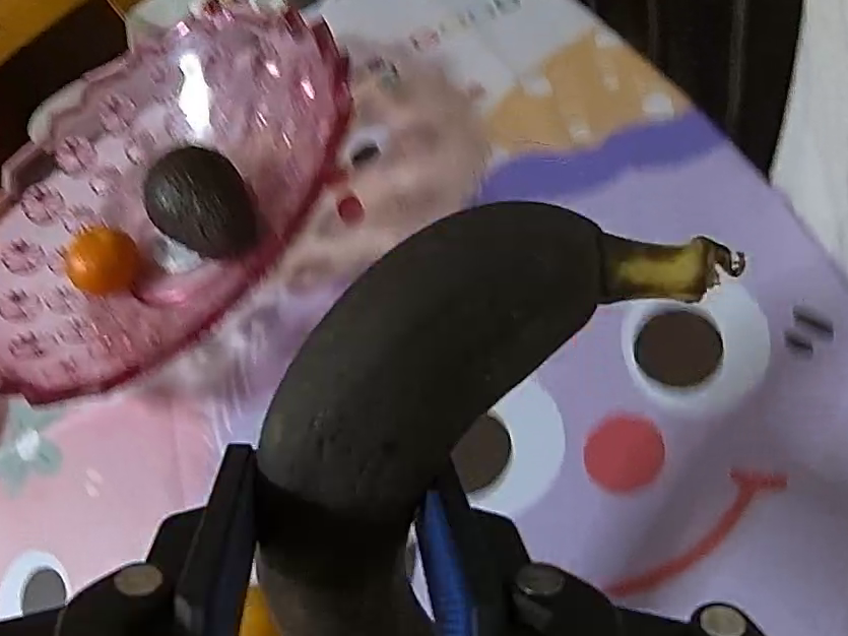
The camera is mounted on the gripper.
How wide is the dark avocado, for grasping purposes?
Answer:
About 6 cm.
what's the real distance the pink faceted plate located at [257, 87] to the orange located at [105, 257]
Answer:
About 14 cm.
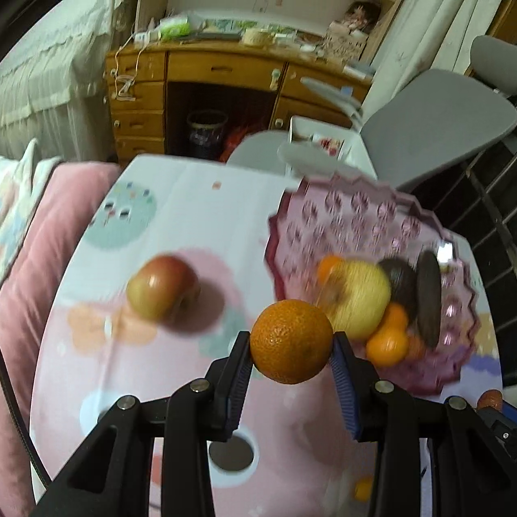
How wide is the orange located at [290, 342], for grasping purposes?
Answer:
About 4 cm.
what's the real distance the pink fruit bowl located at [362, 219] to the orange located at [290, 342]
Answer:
About 27 cm.
